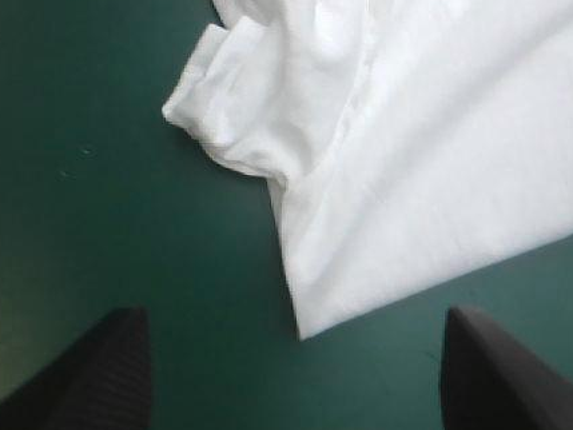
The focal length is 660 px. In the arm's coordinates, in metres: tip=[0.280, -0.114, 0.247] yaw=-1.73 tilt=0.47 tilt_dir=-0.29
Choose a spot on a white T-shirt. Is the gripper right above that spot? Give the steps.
White T-shirt: at (456, 76)
Spot straight below the gripper: (276, 293)
Error right in the picture ≈ 0.082 m
Error up in the picture ≈ 0.093 m
Picture right, in the arm's axes = (cos(yaw), sin(yaw)) = (cos(-1.73), sin(-1.73)) = (-0.159, -0.987)
Picture up, in the arm's axes = (-sin(yaw), cos(yaw)) = (0.987, -0.159)
Move = error right × picture right + error up × picture up = 0.082 × (-0.159, -0.987) + 0.093 × (0.987, -0.159) = (0.079, -0.096) m
Goal = tip + move = (0.280, -0.114) + (0.079, -0.096) = (0.359, -0.210) m
Distance to move = √(0.079² + (-0.096)²) = 0.124 m
Lined up (within 0.02 m)? 0.124 ≥ 0.02, so no
